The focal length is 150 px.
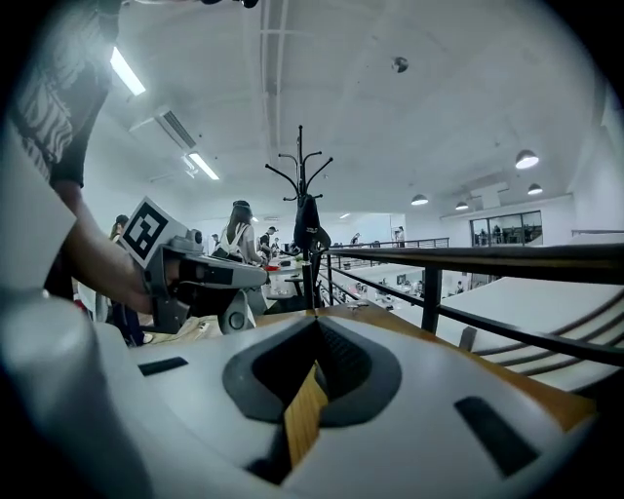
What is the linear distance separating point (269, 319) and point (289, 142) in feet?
12.077

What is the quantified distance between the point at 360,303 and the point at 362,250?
1.267 feet

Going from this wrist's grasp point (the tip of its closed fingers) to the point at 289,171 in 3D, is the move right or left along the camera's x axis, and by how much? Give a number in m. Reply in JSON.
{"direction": "left", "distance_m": 0.805}

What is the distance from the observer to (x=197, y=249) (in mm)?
172

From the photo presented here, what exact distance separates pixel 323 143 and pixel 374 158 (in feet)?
5.050

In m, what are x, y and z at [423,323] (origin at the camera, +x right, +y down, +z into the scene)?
(0.443, 0.330, 0.485)

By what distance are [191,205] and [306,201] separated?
17.008ft

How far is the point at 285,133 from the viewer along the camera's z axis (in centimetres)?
272.1

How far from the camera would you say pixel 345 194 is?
4.492 meters

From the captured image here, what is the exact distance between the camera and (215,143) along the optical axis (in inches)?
99.72

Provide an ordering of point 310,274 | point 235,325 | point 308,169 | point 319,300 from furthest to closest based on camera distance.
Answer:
1. point 308,169
2. point 319,300
3. point 310,274
4. point 235,325

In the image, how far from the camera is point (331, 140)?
3096mm

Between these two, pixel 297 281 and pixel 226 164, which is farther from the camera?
pixel 226 164

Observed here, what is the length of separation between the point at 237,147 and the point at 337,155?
255.5 cm

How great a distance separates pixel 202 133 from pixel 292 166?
243.6 centimetres

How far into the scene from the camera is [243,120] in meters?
2.141

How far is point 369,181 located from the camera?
4450 mm

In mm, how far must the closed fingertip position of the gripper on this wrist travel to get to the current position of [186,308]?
138

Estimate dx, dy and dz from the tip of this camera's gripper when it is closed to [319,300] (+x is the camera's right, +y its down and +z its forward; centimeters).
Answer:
(3.5, 52.2, 131.2)

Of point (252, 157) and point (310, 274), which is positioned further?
point (252, 157)

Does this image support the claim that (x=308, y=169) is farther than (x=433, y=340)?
Yes

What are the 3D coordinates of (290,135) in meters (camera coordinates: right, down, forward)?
(-0.592, -2.407, 2.833)

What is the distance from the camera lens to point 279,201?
4.372 meters

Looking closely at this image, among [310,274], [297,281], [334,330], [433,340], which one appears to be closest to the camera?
[334,330]

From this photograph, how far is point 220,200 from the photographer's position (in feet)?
13.181

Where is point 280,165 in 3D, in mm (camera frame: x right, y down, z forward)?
(-1023, -2215, 3805)

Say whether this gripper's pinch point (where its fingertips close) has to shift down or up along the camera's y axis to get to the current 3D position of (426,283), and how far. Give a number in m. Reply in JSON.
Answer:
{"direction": "down", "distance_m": 0.107}
